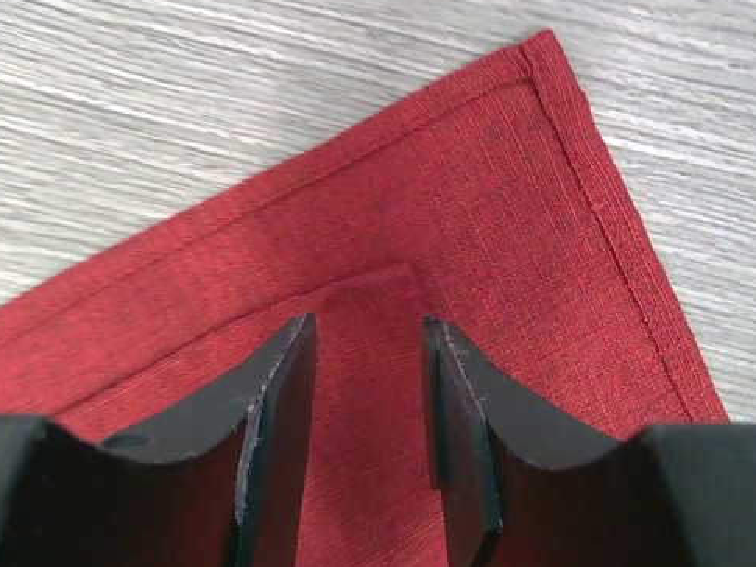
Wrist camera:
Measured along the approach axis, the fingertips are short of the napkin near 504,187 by three centimetres.
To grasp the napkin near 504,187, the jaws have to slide right.
